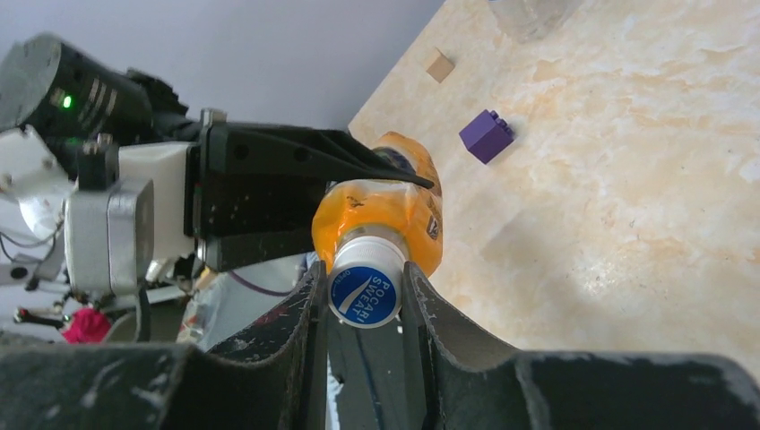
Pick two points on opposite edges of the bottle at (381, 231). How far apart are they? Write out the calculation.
Actual size: about 6.4 cm
Edge pixels: (331, 188), (429, 274)
Size in pixels = sqrt((429 - 331)^2 + (274 - 188)^2) = 130 px
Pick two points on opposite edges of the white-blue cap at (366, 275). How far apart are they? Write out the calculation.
Actual size: about 3.4 cm
Edge pixels: (361, 326), (370, 236)
Size in pixels = sqrt((370 - 361)^2 + (326 - 236)^2) = 90 px
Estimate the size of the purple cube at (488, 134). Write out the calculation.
Actual size: about 4.6 cm
Edge pixels: (468, 151), (504, 121)
Size in pixels = sqrt((504 - 468)^2 + (151 - 121)^2) = 47 px
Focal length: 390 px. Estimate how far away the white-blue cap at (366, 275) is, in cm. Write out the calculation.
Distance = focal length * actual size / size in pixels = 390 * 3.4 / 90 = 14.7 cm
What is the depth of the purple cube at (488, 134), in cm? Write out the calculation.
Distance = focal length * actual size / size in pixels = 390 * 4.6 / 47 = 38.2 cm
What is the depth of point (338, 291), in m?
0.142
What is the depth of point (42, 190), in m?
0.141
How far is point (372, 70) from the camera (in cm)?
73.5
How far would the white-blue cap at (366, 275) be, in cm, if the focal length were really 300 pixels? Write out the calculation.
Distance = focal length * actual size / size in pixels = 300 * 3.4 / 90 = 11.3 cm
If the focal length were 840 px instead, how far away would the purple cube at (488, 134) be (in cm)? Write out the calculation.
Distance = focal length * actual size / size in pixels = 840 * 4.6 / 47 = 82.2 cm
